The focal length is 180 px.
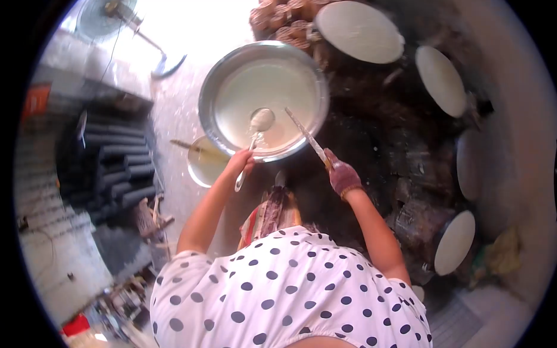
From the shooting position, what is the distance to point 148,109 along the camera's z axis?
1.409 m

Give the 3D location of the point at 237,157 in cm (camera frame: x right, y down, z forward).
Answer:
(-12.1, -4.8, 52.7)

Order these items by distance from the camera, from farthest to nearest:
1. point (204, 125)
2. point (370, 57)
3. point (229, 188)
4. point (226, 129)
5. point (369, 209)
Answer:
point (226, 129), point (204, 125), point (370, 57), point (229, 188), point (369, 209)

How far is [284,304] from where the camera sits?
19.1 cm

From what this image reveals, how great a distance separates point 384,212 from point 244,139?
3.965ft

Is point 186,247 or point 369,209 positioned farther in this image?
point 369,209

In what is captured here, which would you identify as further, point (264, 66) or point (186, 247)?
point (264, 66)

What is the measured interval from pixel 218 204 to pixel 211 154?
1.558 ft

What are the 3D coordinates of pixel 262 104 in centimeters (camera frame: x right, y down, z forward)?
(-7.8, -33.5, 82.7)

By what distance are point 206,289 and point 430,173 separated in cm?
112.3

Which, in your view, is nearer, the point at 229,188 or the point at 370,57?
the point at 229,188

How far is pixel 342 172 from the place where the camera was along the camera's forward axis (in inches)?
18.28

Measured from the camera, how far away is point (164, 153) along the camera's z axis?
57.86 inches

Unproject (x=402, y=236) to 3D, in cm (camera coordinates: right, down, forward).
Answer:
(79.4, 40.0, 92.3)

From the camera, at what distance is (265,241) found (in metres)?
0.320

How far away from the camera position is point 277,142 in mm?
819

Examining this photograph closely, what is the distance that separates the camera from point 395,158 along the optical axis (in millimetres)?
1149

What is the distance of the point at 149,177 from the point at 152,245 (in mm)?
647

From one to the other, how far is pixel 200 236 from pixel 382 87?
1.170 metres

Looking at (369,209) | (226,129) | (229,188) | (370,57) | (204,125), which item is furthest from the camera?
(226,129)

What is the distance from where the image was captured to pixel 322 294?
8.72 inches

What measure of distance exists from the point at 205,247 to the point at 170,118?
151.7cm

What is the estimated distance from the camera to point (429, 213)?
2.435 feet
